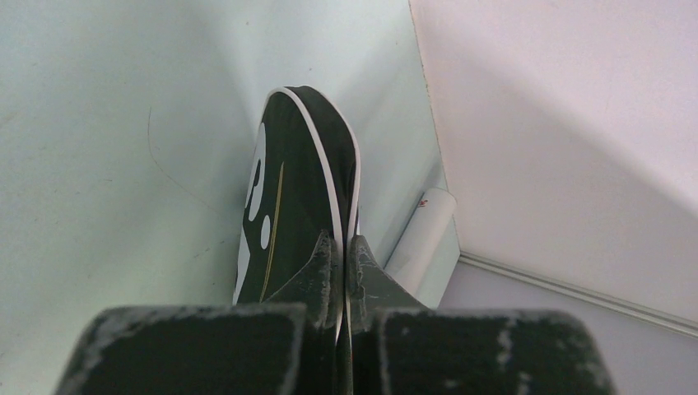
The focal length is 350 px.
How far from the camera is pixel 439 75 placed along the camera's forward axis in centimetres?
59.7

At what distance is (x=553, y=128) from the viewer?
57.3 centimetres

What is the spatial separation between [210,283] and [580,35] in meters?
0.52

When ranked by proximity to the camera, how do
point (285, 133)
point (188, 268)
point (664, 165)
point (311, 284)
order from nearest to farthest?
point (311, 284), point (285, 133), point (188, 268), point (664, 165)

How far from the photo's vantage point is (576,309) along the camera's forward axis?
91.9 centimetres

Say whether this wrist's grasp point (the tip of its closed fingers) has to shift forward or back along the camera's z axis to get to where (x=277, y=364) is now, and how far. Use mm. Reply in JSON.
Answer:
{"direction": "back", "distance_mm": 118}

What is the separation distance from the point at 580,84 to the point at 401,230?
354 mm

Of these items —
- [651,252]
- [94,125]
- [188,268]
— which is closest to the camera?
[94,125]

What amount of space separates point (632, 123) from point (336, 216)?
1.833 ft

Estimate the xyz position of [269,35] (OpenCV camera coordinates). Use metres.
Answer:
(-0.073, -0.144, 0.313)

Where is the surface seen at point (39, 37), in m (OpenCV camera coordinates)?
(-0.169, -0.087, 0.190)

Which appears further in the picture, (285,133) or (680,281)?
(680,281)

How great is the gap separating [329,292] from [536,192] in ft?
2.41

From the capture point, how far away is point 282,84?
338 millimetres

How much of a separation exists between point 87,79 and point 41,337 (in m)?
0.17

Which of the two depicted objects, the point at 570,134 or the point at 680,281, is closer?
the point at 570,134

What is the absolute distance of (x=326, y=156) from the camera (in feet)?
0.48

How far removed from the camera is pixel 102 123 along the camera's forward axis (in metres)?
0.22

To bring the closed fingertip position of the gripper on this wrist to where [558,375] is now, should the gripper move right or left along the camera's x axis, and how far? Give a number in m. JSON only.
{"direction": "right", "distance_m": 0.020}

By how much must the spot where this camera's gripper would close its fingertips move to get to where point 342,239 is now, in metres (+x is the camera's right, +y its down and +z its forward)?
(-0.001, -0.002, -0.016)

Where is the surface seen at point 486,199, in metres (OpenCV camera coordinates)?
(0.309, 0.002, 0.807)

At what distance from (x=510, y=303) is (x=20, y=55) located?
3.530 ft

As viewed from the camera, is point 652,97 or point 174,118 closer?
point 174,118

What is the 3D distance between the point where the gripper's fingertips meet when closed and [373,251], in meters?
0.43

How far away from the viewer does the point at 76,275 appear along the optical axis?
23.0cm

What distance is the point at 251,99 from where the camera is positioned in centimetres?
31.2

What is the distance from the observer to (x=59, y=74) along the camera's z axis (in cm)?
20.0
